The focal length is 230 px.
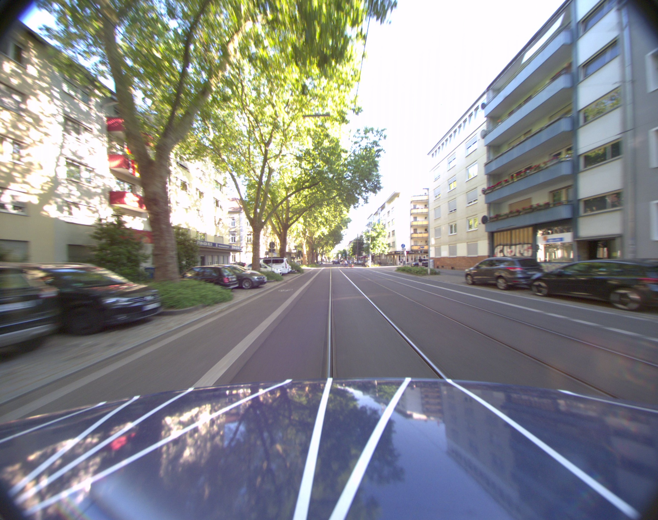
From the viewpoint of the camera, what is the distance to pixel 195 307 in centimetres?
779

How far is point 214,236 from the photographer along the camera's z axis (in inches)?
1327

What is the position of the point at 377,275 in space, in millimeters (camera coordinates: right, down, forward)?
(4894, 1381, 24151)

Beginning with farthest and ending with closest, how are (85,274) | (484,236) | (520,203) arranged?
(484,236) → (520,203) → (85,274)

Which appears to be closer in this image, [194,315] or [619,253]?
[194,315]

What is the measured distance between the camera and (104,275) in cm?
658

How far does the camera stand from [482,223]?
2302cm

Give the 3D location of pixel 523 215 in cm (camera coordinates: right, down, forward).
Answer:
(1453, -354, 1738)

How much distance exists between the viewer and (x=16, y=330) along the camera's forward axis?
3.67 m

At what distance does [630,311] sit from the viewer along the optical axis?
689 centimetres

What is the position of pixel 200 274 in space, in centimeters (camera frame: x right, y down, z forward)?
(-655, 60, 1169)

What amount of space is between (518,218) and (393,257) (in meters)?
38.3

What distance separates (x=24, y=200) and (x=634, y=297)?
2713 cm

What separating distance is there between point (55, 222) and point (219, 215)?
21.7 metres

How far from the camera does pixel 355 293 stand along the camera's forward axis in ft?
37.7

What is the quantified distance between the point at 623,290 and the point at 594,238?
29.5ft

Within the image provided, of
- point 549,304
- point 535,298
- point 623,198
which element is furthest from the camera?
point 623,198

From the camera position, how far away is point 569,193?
48.2ft

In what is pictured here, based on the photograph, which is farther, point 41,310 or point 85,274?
point 85,274

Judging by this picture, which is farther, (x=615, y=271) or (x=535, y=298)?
(x=535, y=298)

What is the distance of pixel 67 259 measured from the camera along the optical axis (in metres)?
14.9

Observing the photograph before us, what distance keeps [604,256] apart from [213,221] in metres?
38.9

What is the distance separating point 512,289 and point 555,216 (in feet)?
21.9
